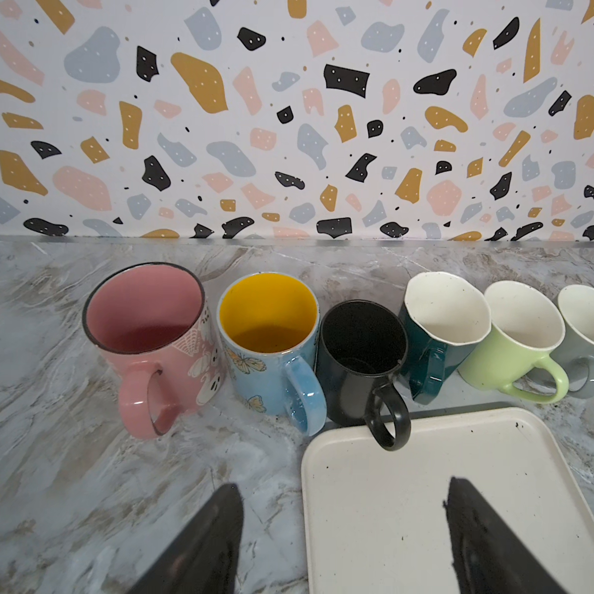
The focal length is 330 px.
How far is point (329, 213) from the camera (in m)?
0.514
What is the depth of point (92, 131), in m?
0.381
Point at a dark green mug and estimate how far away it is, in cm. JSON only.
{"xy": [443, 314], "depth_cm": 35.1}
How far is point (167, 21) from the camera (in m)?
0.323
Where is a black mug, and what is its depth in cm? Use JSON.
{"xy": [354, 337], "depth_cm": 35.0}
